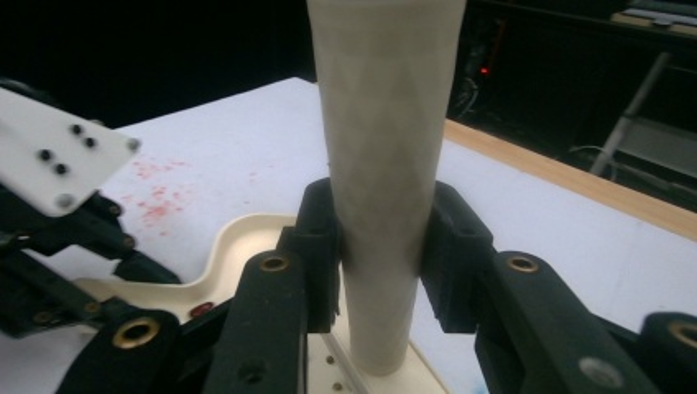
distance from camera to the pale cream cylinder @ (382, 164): 69 mm.
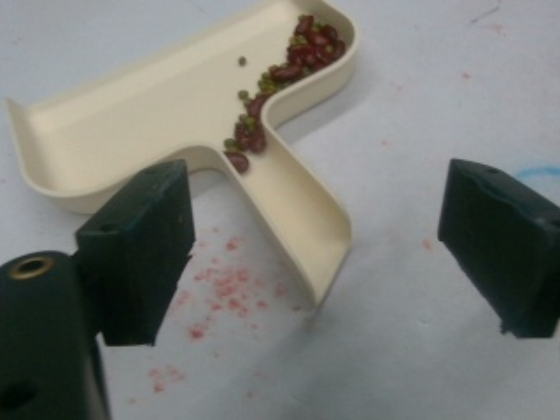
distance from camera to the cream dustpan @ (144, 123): 206 mm.
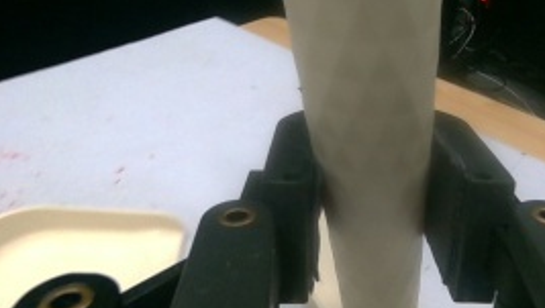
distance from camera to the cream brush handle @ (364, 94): 68 mm.
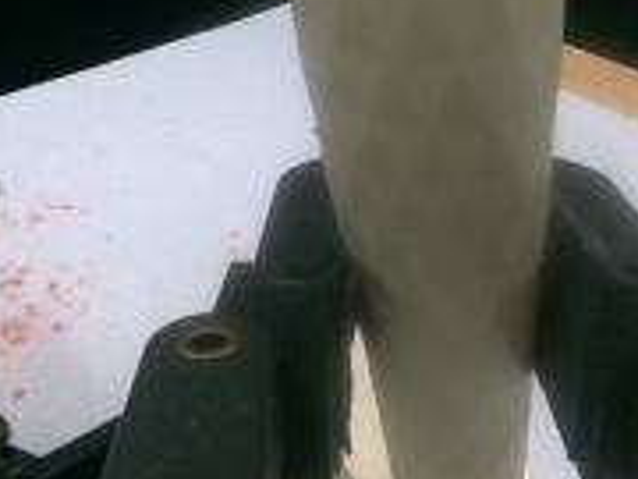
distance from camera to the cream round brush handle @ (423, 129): 67 mm.
